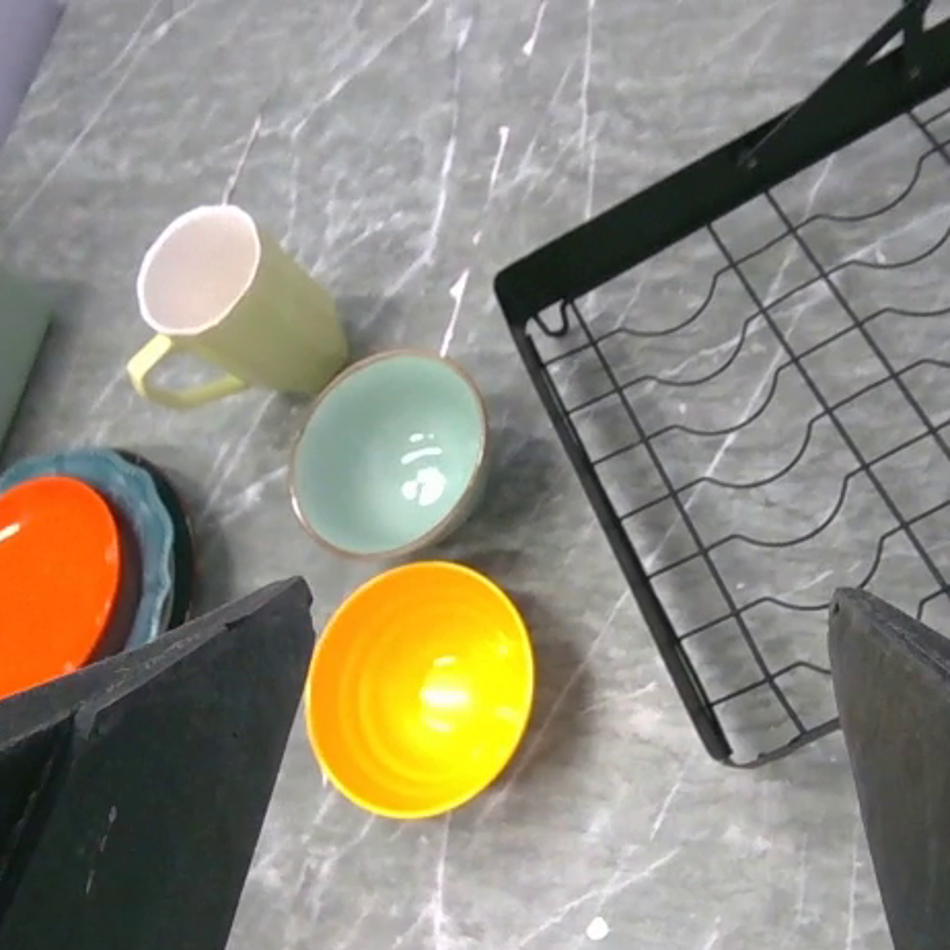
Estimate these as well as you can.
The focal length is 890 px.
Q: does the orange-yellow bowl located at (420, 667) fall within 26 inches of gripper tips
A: Yes
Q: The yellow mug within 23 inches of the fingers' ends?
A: Yes
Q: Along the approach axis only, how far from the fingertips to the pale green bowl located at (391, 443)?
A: 10.8 inches
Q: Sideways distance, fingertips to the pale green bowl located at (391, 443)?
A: 4.6 inches left
